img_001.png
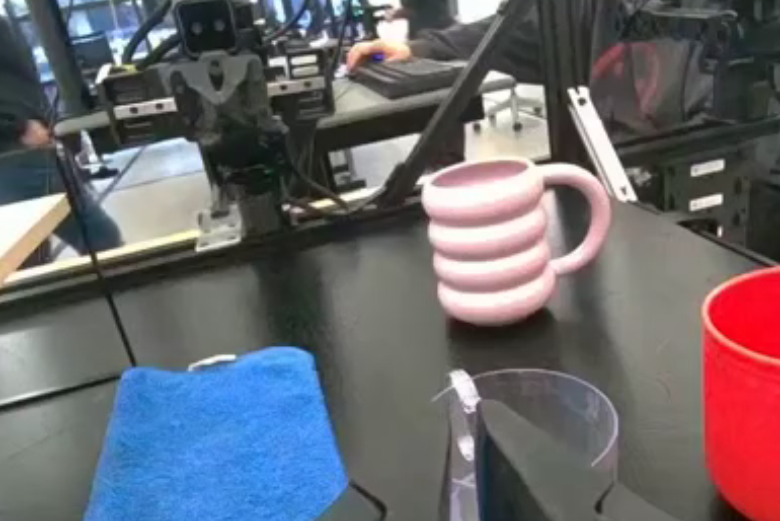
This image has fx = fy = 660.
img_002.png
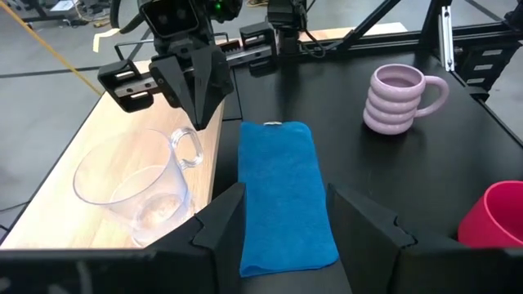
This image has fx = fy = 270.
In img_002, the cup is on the left.
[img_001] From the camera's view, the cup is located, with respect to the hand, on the right.
